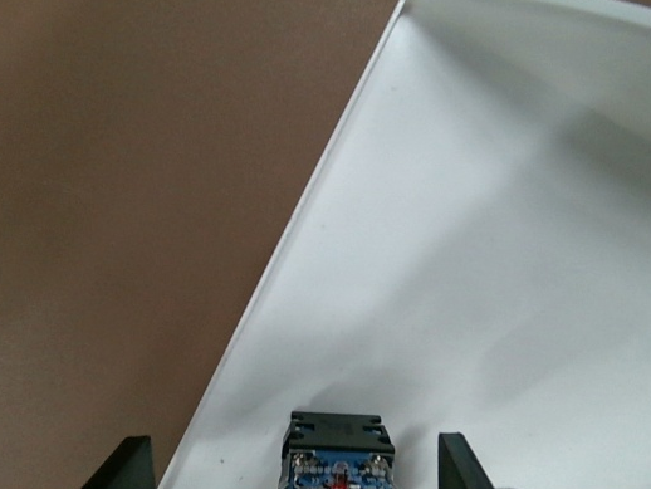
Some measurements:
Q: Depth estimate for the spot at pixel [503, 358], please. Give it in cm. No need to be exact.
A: The camera is 18 cm from the spot at pixel [503, 358].
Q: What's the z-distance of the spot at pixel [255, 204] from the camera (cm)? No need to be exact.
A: About 31 cm from the camera.
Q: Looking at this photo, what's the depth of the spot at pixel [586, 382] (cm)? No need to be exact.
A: It's 18 cm away.
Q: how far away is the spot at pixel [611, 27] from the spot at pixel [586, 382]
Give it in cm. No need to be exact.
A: I'd say 12 cm.
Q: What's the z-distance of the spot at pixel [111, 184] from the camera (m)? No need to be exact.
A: I'd say 0.31 m.
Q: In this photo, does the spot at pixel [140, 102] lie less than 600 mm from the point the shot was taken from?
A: Yes
